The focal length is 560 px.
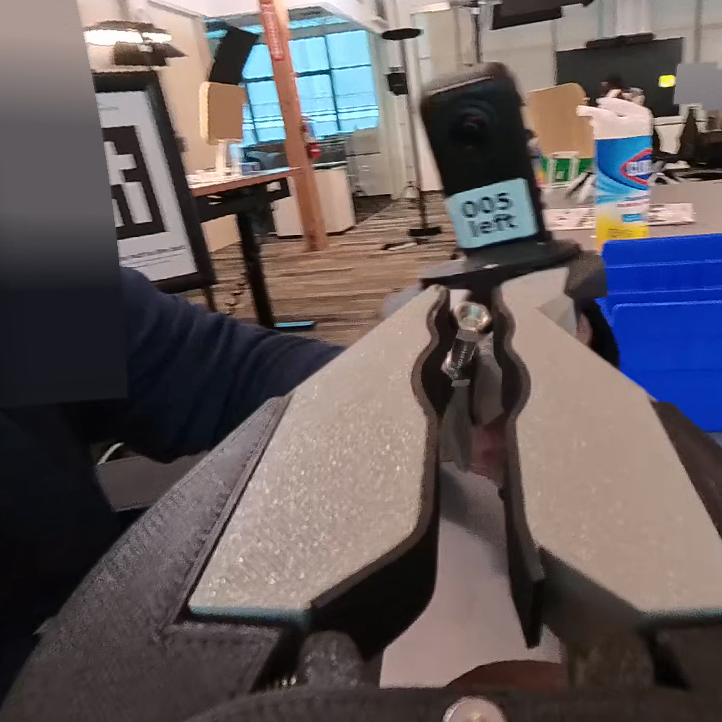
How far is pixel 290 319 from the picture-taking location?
355.7cm

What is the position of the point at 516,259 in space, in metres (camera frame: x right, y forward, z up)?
(0.070, 0.236, 0.045)

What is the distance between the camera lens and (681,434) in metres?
0.080

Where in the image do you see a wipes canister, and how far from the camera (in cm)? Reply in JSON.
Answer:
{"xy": [623, 182], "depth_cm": 76.7}

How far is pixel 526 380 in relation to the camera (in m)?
0.097

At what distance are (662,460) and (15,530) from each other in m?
0.355

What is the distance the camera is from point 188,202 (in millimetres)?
912

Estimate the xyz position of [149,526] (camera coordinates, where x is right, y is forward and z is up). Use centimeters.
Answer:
(-2.6, 8.0, -2.1)

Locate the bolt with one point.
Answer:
(461, 343)

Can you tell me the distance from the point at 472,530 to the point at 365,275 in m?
4.228

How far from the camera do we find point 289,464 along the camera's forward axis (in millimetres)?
86

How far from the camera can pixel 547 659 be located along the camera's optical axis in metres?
0.238

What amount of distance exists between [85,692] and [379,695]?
3.0 centimetres

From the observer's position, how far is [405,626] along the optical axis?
0.076m

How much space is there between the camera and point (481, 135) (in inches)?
9.54
